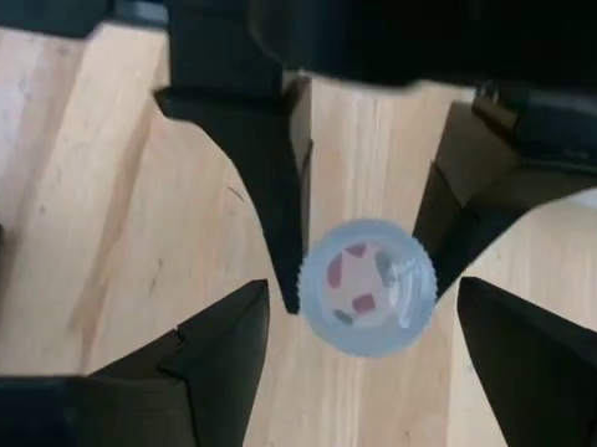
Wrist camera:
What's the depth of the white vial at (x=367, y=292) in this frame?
~8.9 cm
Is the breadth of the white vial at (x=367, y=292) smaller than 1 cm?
no
